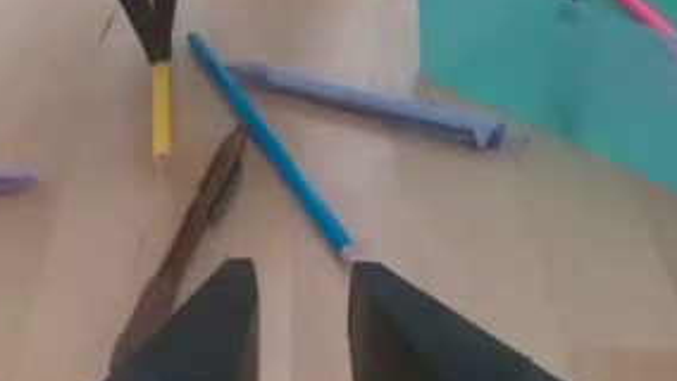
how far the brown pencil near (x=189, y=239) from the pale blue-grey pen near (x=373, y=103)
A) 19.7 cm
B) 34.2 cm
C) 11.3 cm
C) 11.3 cm
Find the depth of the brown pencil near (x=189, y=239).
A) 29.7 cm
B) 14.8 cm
A) 29.7 cm
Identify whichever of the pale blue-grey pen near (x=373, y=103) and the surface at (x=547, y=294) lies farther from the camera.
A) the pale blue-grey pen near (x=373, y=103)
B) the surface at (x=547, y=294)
A) the pale blue-grey pen near (x=373, y=103)
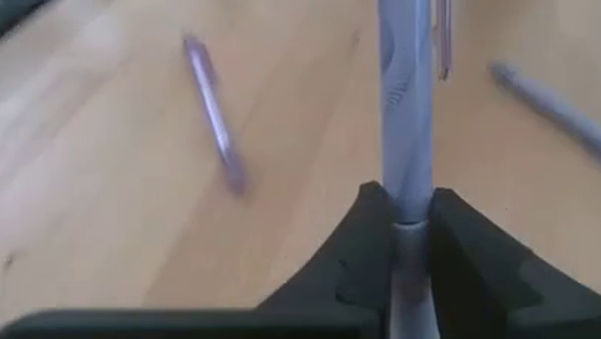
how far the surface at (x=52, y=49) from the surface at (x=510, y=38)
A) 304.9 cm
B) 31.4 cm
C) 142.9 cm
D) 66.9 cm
B) 31.4 cm
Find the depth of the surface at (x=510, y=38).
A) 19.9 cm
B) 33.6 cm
B) 33.6 cm
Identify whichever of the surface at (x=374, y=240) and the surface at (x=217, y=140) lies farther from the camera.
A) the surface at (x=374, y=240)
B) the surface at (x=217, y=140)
B) the surface at (x=217, y=140)
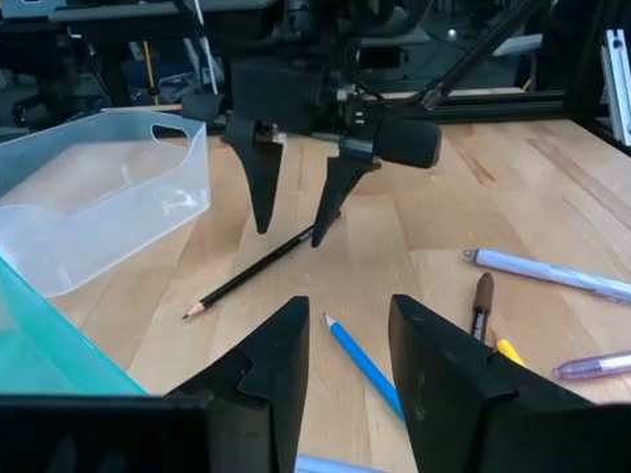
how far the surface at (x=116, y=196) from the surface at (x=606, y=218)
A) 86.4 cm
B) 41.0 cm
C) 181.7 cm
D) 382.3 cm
B) 41.0 cm
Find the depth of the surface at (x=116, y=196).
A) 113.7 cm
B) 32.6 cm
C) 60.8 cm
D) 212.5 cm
B) 32.6 cm
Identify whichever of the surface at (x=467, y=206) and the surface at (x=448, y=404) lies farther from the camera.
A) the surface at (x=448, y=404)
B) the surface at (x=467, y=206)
B) the surface at (x=467, y=206)
